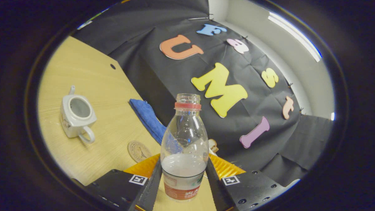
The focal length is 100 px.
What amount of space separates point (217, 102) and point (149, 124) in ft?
1.52

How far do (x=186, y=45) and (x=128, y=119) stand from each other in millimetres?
814

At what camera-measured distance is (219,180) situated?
6.1cm

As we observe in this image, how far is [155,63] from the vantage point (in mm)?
675

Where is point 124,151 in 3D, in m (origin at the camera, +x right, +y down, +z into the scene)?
(-0.156, 0.128, 0.185)

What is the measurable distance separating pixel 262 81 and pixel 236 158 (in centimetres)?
80.0

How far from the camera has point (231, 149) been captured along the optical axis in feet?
2.01

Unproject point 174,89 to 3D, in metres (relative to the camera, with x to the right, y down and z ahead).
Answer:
(-0.085, -0.126, 0.652)

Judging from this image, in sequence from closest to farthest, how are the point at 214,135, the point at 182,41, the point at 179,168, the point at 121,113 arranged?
the point at 179,168 → the point at 121,113 → the point at 214,135 → the point at 182,41

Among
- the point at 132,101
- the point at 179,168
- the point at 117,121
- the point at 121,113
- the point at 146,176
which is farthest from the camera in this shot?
the point at 132,101

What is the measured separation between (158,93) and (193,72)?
29.3 centimetres

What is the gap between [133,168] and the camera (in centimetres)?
7.6

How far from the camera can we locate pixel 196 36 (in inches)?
30.19

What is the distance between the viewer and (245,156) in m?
0.58

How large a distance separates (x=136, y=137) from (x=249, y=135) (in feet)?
2.32

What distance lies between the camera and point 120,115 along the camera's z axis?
286 mm

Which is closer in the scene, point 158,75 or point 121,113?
point 121,113

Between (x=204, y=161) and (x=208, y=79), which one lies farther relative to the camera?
(x=208, y=79)

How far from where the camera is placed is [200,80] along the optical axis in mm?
674

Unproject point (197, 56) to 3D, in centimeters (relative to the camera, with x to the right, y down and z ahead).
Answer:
(8.3, -45.4, 71.4)

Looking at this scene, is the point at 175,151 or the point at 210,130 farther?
the point at 210,130

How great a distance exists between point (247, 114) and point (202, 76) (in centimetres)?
46.0

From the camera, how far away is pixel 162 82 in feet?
2.14
